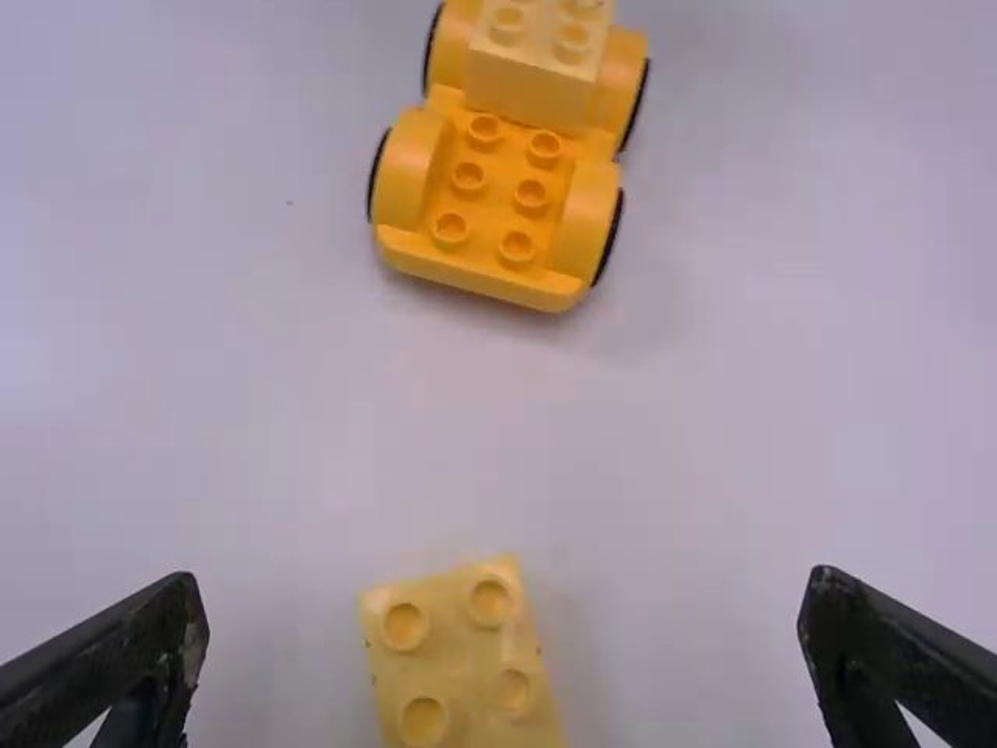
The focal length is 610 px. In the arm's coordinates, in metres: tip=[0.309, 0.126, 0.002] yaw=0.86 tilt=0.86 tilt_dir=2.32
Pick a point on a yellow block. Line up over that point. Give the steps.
Yellow block: pixel (458, 677)
Spot straight below the gripper: (489, 612)
Offset right in the image ≈ -0.006 m
Offset up in the image ≈ -0.012 m
Image right, in the arm's axes = (cos(yaw), sin(yaw)) = (cos(0.86), sin(0.86)) = (0.652, 0.758)
Image up, in the arm's axes = (-sin(yaw), cos(yaw)) = (-0.758, 0.652)
Move = offset right * image right + offset up * image up = -0.006 * (0.652, 0.758) + (-0.012) * (-0.758, 0.652) = (0.005, -0.012) m
Target = tip + move = (0.309, 0.126) + (0.005, -0.012) = (0.314, 0.114) m
Length of the move = sqrt(0.005^2 + (-0.012)^2) = 0.013 m
Already lined up (within 0.02 m)? 0.013 < 0.02, so yes
